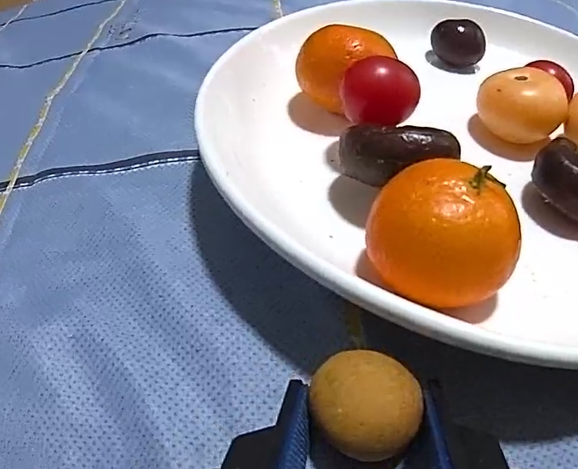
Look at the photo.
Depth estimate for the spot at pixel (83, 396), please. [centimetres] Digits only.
13.4

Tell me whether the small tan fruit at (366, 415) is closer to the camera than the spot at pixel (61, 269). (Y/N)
Y

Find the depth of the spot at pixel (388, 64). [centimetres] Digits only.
16.8

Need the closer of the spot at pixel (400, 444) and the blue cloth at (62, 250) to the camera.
spot at pixel (400, 444)

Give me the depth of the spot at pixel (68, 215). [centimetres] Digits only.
19.4

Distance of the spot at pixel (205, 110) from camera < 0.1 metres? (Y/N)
N

